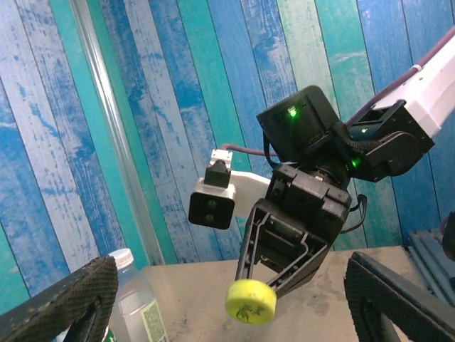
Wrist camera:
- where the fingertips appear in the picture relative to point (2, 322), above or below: Above
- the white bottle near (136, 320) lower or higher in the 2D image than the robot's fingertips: Lower
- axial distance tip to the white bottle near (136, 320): 19 centimeters
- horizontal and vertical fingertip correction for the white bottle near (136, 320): Left by 14 centimeters; down by 30 centimeters
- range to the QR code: 41 centimeters
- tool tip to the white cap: 36 centimeters
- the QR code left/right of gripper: Left
